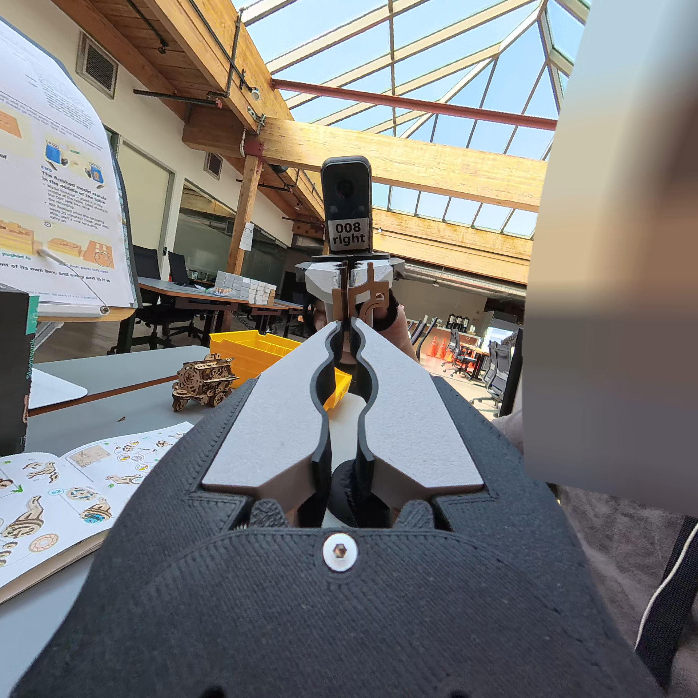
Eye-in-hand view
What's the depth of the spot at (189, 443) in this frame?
Depth: 75 millimeters.
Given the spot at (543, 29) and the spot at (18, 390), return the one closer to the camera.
Pretty sure it's the spot at (18, 390).
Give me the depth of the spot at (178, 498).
The camera is 62 millimeters from the spot at (178, 498).
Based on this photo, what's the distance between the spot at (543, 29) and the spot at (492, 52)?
About 668 millimeters, straight-line.
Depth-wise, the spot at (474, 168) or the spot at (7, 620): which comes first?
Closer: the spot at (7, 620)
